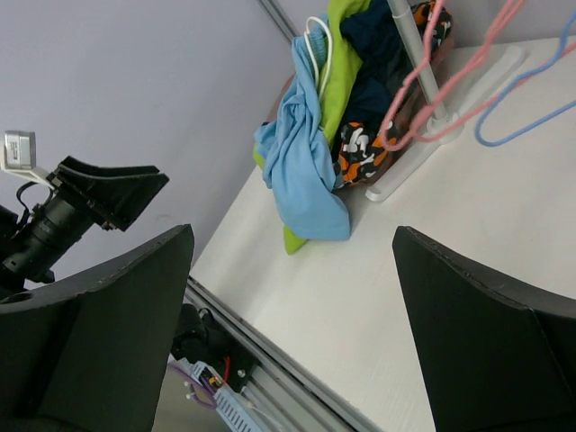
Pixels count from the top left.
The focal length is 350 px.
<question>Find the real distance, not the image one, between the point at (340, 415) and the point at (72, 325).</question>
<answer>469 millimeters</answer>
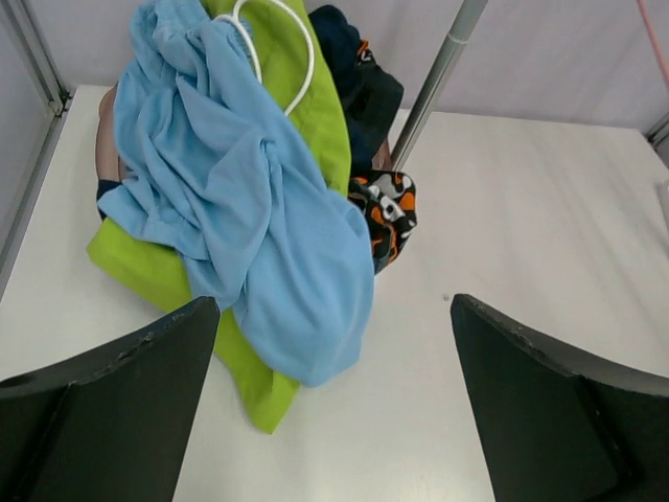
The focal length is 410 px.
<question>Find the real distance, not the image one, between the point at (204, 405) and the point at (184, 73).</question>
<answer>364 millimeters</answer>
